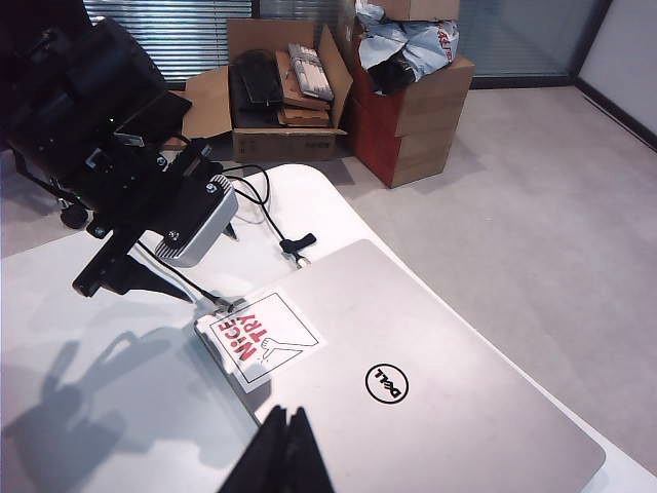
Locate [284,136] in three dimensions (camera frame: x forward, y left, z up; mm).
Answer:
(1796, 191, 419)

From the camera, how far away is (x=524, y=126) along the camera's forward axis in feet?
7.678

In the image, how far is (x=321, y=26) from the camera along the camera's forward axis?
221.6 cm

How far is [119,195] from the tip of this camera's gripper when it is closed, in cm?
32.7

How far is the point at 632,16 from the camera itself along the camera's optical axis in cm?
234.7

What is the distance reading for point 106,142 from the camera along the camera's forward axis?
36.0 cm

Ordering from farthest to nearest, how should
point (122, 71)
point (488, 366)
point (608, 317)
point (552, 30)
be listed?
point (552, 30), point (608, 317), point (488, 366), point (122, 71)

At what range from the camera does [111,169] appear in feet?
1.193

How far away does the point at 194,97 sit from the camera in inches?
80.65

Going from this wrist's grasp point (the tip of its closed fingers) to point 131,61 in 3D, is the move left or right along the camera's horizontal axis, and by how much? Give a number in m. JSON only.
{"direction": "left", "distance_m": 0.130}

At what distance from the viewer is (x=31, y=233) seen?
60.89 inches

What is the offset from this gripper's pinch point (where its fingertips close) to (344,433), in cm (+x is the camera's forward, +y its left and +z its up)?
(29.7, -1.7, -12.1)

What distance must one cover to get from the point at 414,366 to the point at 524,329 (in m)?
1.080

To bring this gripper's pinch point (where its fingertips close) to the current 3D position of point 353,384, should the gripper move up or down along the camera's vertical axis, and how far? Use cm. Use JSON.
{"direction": "down", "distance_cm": 9.0}

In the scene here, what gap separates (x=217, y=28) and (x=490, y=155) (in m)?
1.356

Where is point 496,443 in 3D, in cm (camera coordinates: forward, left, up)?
(39.9, -13.8, -16.9)

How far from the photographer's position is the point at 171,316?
481 mm

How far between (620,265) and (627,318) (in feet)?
0.831

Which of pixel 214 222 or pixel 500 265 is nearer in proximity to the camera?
pixel 214 222

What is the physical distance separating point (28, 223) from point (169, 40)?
1.020 meters

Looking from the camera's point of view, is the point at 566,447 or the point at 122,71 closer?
the point at 122,71

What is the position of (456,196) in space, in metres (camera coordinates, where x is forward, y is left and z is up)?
(1.855, -0.484, 0.192)

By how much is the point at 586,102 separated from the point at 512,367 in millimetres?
2659

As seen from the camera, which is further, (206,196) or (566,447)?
(566,447)

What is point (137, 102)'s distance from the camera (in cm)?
34.3

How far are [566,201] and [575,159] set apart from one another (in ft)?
1.216

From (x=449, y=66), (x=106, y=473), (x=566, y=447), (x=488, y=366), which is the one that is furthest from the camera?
(x=449, y=66)
